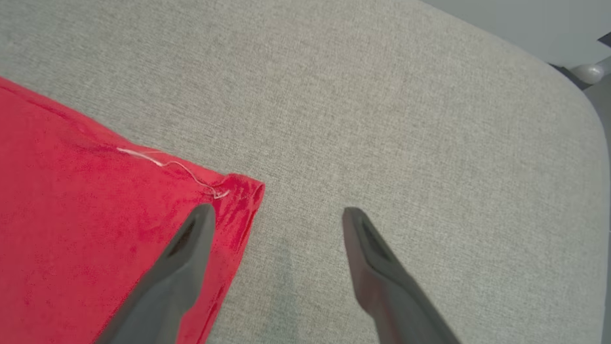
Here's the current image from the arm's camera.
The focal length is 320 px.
From where this photo was taken, how far away is the point at <278, 199>? Answer in a sentence.
Answer: The photo places the point at <278, 199> at a depth of 0.198 m.
Compute the depth of the point at <371, 54> in camera coordinates. Answer in a sentence.
Answer: The distance between the camera and the point at <371, 54> comes out to 0.252 m.
What's the z-distance of the point at <576, 281> from the camera? Answer in a sentence.
Answer: The distance between the camera and the point at <576, 281> comes out to 0.258 m.
